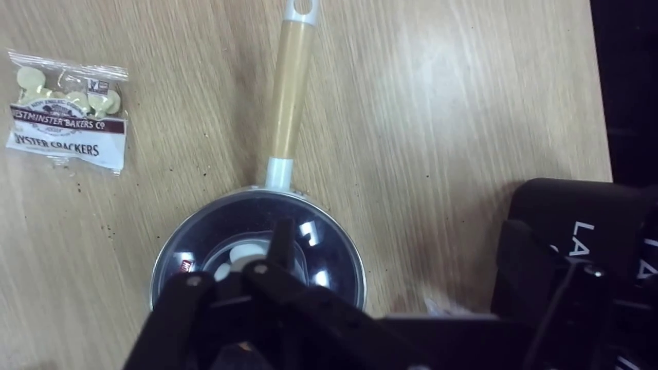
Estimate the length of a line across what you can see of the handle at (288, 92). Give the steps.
Real size ≈ 2.4 cm
Edge pixels: (273, 90), (305, 96)
Size in pixels = √((305 − 273)² + (96 − 90)²) = 33 px
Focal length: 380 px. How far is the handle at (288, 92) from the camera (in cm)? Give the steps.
Distance from the camera = focal length × real size ÷ size in pixels = 380 × 2.4 ÷ 33 = 27.6 cm
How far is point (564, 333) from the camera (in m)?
0.081
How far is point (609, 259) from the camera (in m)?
0.253
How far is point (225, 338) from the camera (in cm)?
11.4
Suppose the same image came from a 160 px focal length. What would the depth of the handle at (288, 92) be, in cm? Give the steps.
Distance from the camera = focal length × real size ÷ size in pixels = 160 × 2.4 ÷ 33 = 11.6 cm
